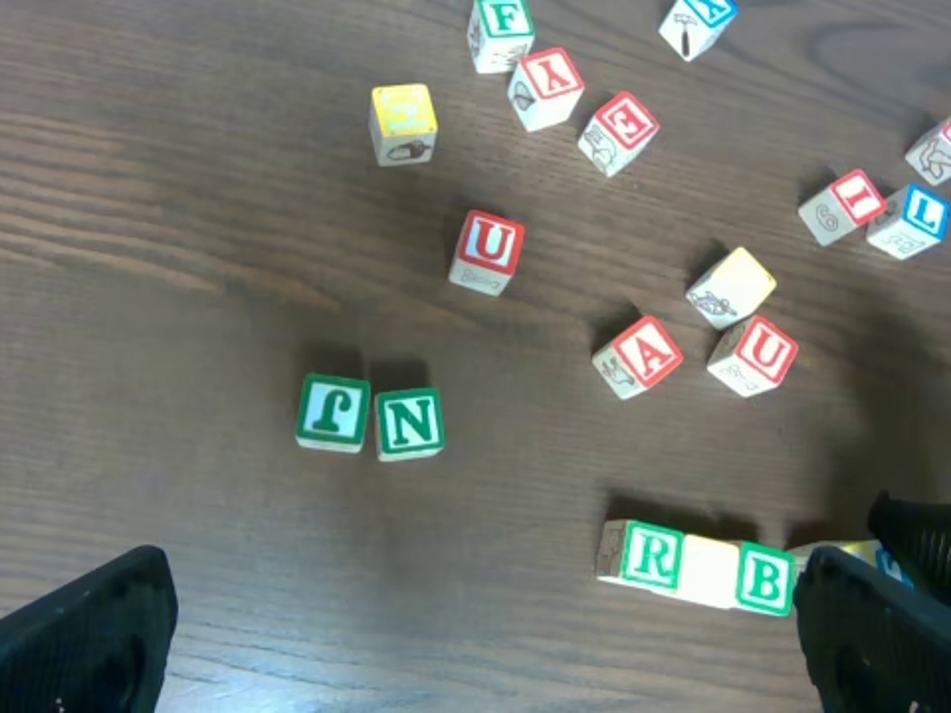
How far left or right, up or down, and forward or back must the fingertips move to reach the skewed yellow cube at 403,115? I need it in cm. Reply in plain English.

Approximately 4.0 cm to the left, 3.7 cm up and 28.9 cm forward.

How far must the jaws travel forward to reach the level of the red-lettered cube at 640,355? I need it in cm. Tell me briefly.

Something like 22.7 cm.

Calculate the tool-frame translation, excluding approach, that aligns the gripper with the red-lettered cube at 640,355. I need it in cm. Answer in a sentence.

To center the red-lettered cube at 640,355 on the tool axis, the gripper moves 8.3 cm to the right and 7.2 cm down.

